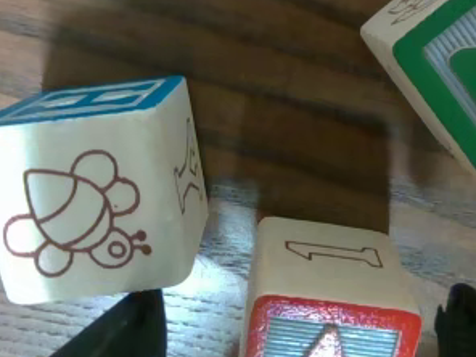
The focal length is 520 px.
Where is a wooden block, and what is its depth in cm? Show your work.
Pixel: (333, 320)
Endpoints: (246, 316), (416, 339)
Apparent size = √((416 - 246)² + (339 - 316)²) = 172 px
Real size ≈ 2.9 cm
Distance from the camera = focal length · real size / apparent size = 520 · 2.9 / 172 = 8.8 cm
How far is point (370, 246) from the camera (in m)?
0.107
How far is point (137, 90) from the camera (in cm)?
9.3
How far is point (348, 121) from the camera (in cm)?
10.9
